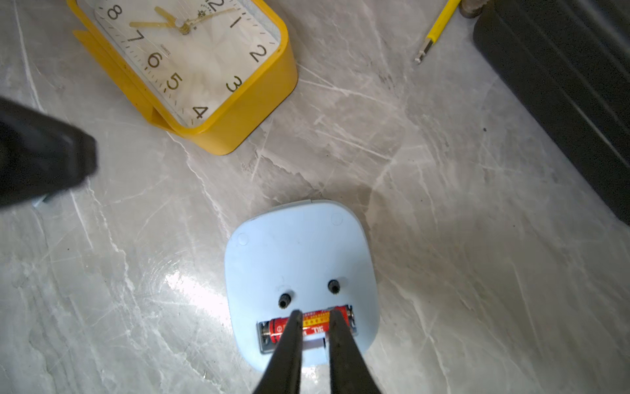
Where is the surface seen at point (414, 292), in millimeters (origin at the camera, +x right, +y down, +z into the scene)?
(75, 67, 165)

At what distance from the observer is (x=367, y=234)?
17.0 cm

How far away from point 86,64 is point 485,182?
34.5 centimetres

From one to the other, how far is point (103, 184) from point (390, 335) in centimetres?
25.4

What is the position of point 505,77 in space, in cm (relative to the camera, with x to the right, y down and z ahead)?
(14.8, -8.5, 17.1)

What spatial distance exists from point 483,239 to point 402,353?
0.10 metres

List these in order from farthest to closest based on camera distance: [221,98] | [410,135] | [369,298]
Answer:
[410,135] → [221,98] → [369,298]

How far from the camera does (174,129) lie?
140mm

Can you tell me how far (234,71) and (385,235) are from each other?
15.6cm

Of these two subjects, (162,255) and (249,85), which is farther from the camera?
(162,255)

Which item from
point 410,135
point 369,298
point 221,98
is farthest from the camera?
point 410,135

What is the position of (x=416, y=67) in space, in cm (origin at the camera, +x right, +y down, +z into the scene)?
(8.4, -9.8, 18.0)

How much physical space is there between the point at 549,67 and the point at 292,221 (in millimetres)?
187

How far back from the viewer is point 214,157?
0.592 ft

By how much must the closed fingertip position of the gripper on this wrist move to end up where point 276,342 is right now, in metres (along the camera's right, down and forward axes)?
(-0.022, 0.029, 0.034)

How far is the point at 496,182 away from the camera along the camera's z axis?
169mm

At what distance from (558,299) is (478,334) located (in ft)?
0.20

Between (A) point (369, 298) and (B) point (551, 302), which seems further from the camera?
(B) point (551, 302)

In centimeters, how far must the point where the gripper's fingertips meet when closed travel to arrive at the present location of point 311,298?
3.5

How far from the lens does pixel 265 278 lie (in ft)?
0.43

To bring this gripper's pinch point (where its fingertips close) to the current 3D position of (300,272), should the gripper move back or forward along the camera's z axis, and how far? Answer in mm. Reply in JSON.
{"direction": "forward", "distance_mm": 36}

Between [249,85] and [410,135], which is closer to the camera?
[249,85]

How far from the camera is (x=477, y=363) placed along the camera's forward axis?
15.8cm

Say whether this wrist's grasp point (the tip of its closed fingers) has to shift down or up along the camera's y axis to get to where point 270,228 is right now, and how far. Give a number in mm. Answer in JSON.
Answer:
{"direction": "up", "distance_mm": 33}

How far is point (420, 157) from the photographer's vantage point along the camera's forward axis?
6.83 inches

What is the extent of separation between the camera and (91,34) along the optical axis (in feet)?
0.49

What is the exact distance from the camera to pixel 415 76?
17.9 centimetres
